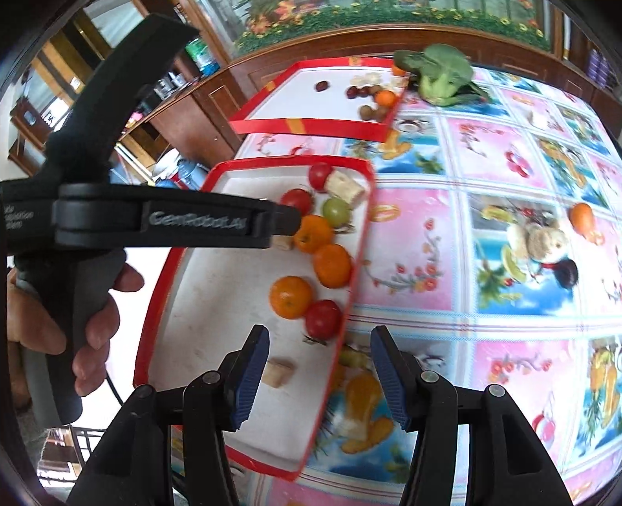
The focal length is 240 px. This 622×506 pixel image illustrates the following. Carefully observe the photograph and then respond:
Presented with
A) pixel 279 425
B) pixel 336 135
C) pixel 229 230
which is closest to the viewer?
pixel 229 230

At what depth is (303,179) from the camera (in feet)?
0.904

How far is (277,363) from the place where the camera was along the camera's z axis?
0.190 m

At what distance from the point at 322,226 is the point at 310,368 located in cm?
12.0

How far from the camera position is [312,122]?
0.962ft

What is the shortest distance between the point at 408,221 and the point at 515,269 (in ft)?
0.385

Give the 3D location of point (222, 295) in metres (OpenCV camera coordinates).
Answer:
(-0.092, 0.043, 0.235)

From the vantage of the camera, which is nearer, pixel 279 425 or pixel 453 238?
pixel 279 425

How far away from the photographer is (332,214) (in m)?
0.219

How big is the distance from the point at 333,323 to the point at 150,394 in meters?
0.134

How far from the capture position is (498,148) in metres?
0.223

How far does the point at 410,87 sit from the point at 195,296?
1.527ft

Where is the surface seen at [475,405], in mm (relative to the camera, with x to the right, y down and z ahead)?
(58, 52, 57)

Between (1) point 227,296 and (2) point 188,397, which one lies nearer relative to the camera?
(2) point 188,397

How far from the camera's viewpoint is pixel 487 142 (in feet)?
0.757

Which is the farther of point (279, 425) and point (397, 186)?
point (397, 186)

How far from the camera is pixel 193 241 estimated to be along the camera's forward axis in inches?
3.01

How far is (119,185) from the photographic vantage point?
2.04 inches

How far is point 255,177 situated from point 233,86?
120.7 centimetres

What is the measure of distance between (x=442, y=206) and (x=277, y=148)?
0.781 feet

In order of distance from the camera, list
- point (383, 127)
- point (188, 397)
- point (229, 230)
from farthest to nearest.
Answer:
point (383, 127)
point (229, 230)
point (188, 397)

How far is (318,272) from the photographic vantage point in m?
0.191

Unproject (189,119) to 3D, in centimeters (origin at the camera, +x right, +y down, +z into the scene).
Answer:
(-71.5, -79.7, 114.0)
